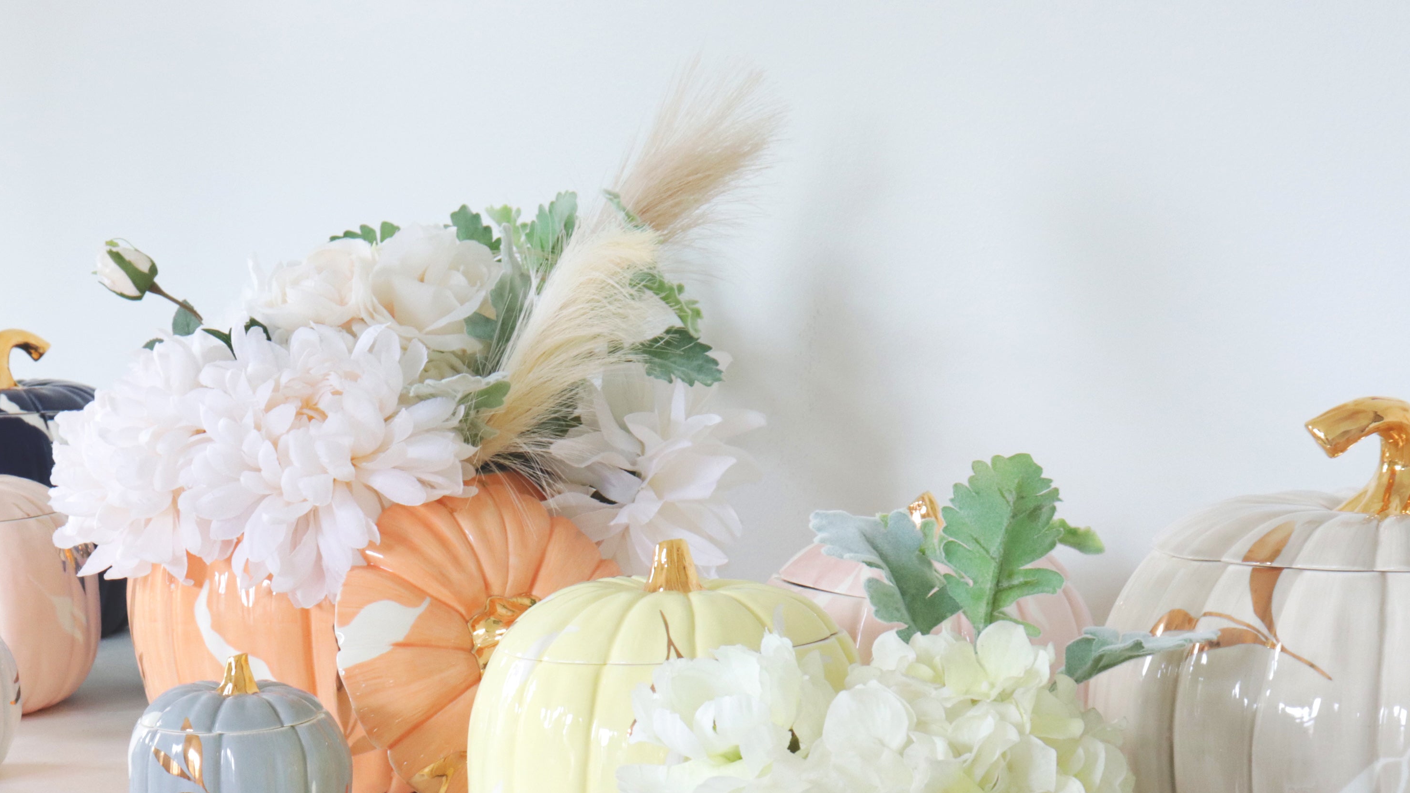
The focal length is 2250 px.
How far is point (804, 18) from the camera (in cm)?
132.7
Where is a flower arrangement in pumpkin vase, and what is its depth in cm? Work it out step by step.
Pixel: (419, 442)
Endpoints: (133, 625), (769, 138)
Size in the image = sqrt((769 - 133)^2 + (625 - 138)^2) = 801 px
True size ≈ 43.3 cm
Depth = focal length * true size / size in the image = 2250 * 43.3 / 801 = 121.6 cm
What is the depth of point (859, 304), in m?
1.328
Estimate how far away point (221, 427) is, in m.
1.168
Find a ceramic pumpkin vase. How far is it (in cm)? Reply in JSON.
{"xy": [583, 751], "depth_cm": 101.1}
